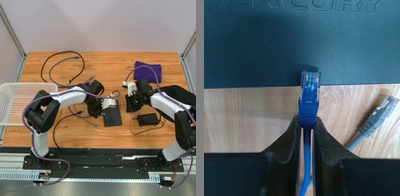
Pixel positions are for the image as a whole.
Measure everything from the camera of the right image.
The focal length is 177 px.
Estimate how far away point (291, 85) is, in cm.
11.2
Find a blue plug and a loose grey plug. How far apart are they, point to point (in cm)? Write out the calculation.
Blue plug: at (310, 92), depth ~ 10.7 cm
Loose grey plug: at (381, 110), depth ~ 14.8 cm
Difference in the image plane ~ 6.2 cm
Depth difference = 14.8 - 10.7 = 4.1 cm
Distance = sqrt(difference in the image plane**2 + depth difference**2) = sqrt(6.2**2 + 4.1**2) = 7.4 cm
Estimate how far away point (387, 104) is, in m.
0.146
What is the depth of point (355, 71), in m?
0.114
